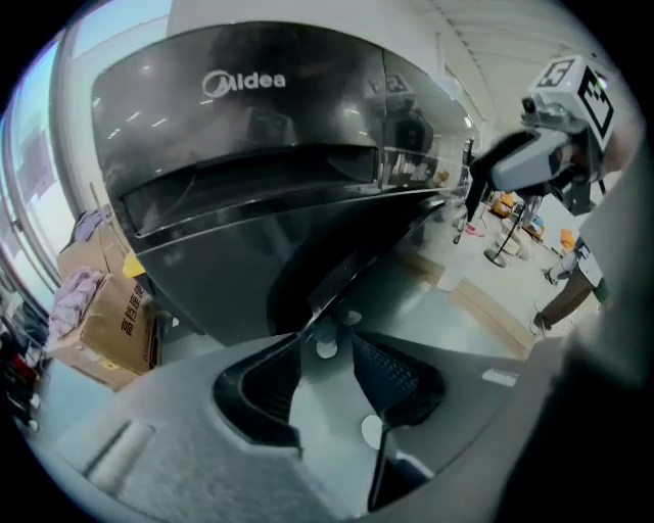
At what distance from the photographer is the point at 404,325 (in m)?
0.766

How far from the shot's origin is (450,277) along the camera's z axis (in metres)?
0.916

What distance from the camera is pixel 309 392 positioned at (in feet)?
1.726

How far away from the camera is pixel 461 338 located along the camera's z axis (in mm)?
696

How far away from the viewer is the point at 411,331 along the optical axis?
0.740 metres

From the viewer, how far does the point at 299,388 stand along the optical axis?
537mm

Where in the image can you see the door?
[337, 255]

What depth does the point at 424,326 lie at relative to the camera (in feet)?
2.505

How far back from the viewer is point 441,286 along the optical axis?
0.978 meters
